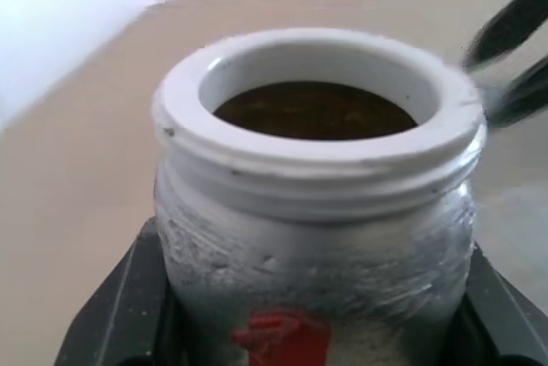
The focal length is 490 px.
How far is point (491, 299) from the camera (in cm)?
6.6
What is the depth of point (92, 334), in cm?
6.1
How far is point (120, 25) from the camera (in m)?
0.83
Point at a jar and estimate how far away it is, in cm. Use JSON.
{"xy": [316, 254], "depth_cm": 5.4}
